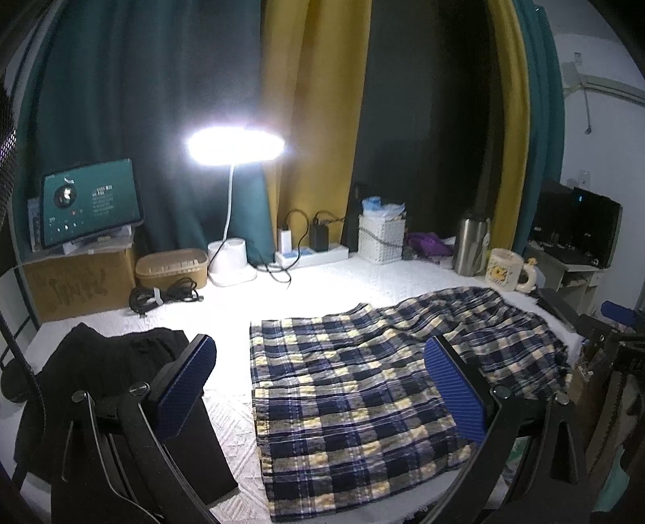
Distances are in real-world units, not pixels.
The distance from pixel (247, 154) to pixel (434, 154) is twenty-six inches.
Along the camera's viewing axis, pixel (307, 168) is twenty-three inches out.
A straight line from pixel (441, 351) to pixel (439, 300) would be fifteen inches long.
